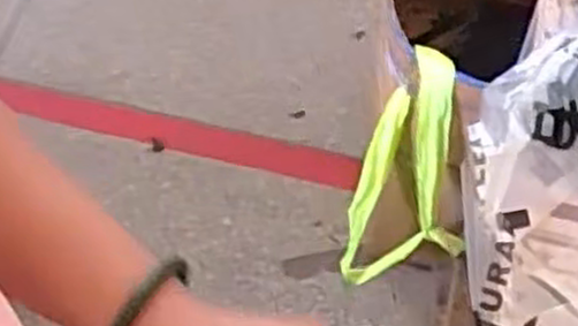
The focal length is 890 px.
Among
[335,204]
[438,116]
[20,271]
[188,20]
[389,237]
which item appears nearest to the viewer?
[20,271]

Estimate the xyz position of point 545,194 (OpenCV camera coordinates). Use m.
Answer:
(0.164, 0.020, 0.574)

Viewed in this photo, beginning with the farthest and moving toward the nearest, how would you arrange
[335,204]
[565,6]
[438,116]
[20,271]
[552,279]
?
[335,204], [438,116], [565,6], [552,279], [20,271]

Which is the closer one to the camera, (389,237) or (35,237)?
(35,237)

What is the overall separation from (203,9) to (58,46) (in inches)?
10.20

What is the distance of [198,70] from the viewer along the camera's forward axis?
1.494 metres

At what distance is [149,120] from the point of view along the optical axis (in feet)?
4.771

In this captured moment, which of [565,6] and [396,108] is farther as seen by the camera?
[396,108]

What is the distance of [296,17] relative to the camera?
61.00 inches

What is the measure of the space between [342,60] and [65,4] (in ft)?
1.658

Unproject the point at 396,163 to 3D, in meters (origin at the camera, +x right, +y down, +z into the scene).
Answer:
(0.129, 0.000, 1.069)

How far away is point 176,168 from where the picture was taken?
1.426 meters

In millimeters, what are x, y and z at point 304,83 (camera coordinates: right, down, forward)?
(26, -132, 1474)

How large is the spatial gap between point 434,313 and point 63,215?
932 mm

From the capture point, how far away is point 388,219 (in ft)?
3.983

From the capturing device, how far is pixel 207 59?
4.945 ft

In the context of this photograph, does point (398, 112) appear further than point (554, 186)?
Yes

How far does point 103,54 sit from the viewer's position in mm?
1498

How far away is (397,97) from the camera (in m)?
0.966

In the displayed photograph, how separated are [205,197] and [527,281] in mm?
907

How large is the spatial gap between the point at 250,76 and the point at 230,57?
0.058 m

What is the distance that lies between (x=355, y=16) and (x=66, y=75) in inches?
19.86

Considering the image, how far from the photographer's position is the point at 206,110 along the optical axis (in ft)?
4.821
